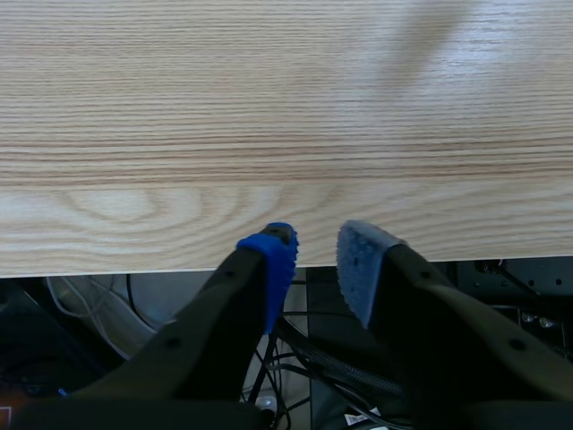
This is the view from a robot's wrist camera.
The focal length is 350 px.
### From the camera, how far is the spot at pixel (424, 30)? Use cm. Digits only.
15.7

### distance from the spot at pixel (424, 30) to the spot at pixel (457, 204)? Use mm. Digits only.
80

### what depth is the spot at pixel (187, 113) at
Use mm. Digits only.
150

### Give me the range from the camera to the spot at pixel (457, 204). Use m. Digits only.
0.151

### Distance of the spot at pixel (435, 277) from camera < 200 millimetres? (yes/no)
Yes.

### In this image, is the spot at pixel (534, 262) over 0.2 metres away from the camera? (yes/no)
Yes.

